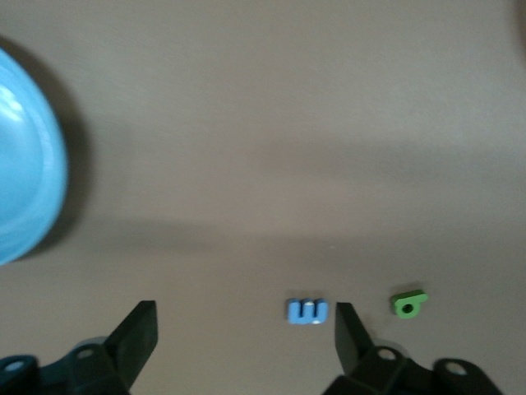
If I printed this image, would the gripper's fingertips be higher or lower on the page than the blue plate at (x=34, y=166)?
lower
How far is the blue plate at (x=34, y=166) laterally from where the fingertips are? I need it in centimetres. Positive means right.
-18.4
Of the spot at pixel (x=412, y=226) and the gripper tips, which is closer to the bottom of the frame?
the gripper tips
